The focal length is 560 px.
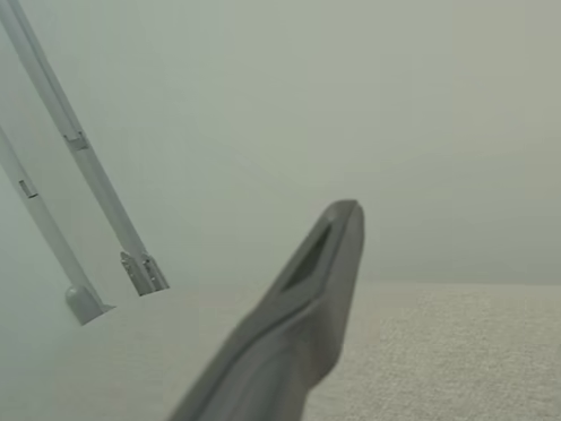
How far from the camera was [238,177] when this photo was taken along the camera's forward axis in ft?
3.22

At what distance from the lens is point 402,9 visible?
636mm

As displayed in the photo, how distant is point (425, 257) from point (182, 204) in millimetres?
497

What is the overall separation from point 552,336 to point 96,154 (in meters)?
1.04

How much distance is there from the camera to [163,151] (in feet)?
3.53

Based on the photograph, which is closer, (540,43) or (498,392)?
(498,392)

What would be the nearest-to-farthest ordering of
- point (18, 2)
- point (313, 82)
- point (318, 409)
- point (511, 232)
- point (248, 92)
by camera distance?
point (318, 409) < point (511, 232) < point (313, 82) < point (248, 92) < point (18, 2)

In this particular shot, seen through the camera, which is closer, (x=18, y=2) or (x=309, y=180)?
(x=309, y=180)

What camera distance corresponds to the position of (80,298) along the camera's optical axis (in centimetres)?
122.4

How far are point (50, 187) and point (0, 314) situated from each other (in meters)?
0.25

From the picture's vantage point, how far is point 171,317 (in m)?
0.58

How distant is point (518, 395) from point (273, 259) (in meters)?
0.76

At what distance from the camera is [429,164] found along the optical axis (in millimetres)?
718

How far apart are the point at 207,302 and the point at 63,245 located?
0.78 m

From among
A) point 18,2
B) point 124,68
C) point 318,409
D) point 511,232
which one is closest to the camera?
point 318,409

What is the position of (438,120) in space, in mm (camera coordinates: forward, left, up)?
(677, -192, 111)

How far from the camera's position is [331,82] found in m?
0.76

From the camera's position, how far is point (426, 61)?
0.65m

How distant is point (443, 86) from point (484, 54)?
0.07m

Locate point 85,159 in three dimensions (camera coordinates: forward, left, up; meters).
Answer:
(1.211, 0.358, 0.101)

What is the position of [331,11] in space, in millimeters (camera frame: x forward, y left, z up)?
(702, -61, 249)

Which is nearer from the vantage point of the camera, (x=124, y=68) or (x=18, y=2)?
(x=124, y=68)

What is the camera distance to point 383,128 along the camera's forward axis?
2.417 ft
